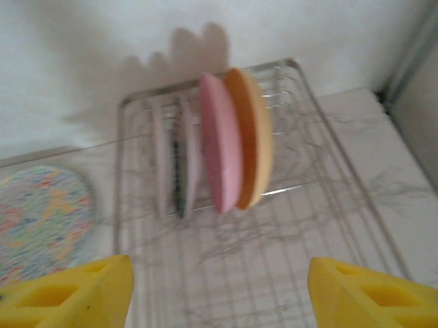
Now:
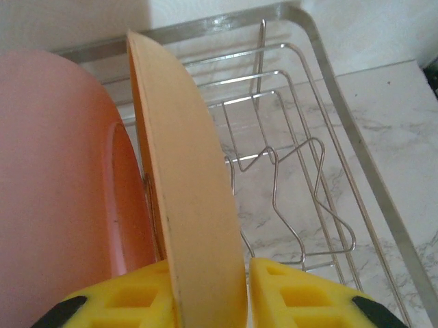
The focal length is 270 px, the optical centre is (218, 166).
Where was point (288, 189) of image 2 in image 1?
[295, 153]
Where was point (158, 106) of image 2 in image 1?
[249, 80]
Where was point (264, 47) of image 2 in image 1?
[278, 79]
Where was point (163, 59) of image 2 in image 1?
[246, 72]
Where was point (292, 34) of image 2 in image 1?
[292, 73]
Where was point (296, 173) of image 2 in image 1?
[299, 145]
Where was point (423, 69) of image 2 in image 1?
[375, 92]
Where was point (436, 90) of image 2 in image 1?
[383, 103]
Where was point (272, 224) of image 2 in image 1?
[286, 170]
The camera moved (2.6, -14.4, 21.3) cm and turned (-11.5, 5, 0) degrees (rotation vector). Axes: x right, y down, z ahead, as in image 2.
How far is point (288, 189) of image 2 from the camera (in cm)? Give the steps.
Match in image 1: (295, 153)
Lens distortion: small
Without the rotation = (295, 153) rotated by (11.5, -5, 0) degrees = (272, 98)
Parallax in y = 98 − 189 = -91 px
Pixels from centre = 98 − 166 = -68 px
Depth = (focal length × move down − pixels from centre × move ahead) / parallax = (270 × (-14.4) − (-68) × 21.3) / (-91) = (-3888 − (-1448.4)) / (-91) = -2439.6 / (-91) = 26.8 cm
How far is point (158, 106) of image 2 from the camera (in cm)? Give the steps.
Match in image 1: (249, 80)
Lens distortion: small
Without the rotation = (249, 80) rotated by (11.5, -5, 0) degrees = (227, 16)
Parallax in y = 16 − 106 = -90 px
Pixels from centre = 16 − 166 = -150 px
Depth = (focal length × move down − pixels from centre × move ahead) / parallax = (270 × (-14.4) − (-150) × 21.3) / (-90) = (-3888 − (-3195)) / (-90) = -693 / (-90) = 7.7 cm
